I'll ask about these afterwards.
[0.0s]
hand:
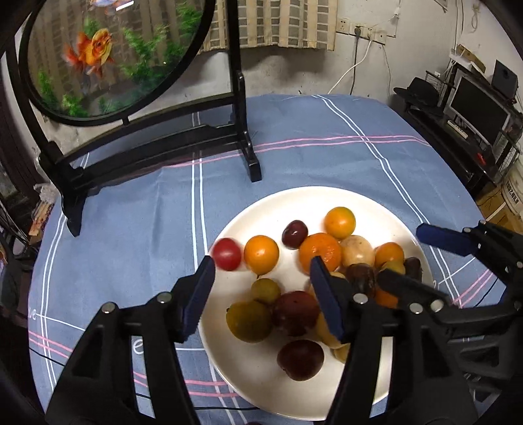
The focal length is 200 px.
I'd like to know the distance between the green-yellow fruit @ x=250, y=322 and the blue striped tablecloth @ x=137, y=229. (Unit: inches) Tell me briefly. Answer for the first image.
7.8 inches
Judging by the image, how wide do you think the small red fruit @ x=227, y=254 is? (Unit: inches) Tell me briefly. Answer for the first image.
Best guess: 1.2 inches.
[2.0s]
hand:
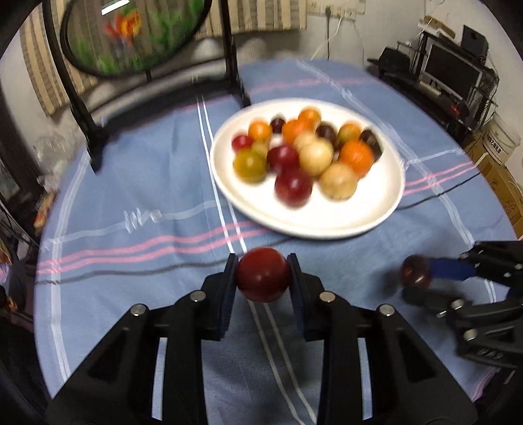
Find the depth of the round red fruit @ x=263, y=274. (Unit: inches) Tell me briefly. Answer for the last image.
The round red fruit @ x=263, y=274 sits about 4.0 inches away.
